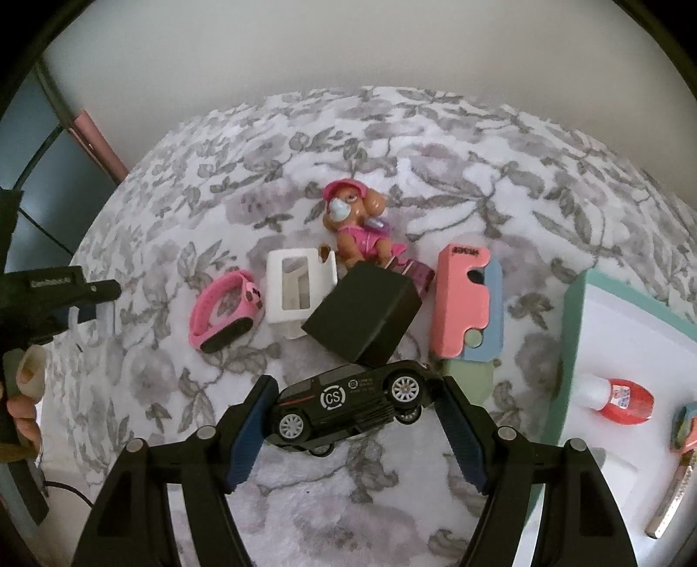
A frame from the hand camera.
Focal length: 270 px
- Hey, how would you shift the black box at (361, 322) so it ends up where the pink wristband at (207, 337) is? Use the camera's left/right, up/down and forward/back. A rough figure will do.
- left by 10 centimetres, down by 1 centimetre, forward by 4 centimetres
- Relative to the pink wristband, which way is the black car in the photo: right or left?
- right
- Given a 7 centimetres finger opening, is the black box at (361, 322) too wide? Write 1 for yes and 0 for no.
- 0
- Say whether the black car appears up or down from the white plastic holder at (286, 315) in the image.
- down
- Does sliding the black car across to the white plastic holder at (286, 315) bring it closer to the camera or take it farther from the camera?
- farther
